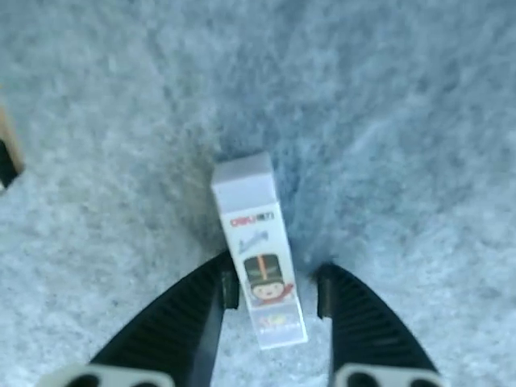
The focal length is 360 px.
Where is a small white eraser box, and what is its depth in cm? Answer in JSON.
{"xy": [258, 251], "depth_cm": 10.2}
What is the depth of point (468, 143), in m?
0.100
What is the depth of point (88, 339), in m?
0.142
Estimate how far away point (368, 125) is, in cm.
9.9
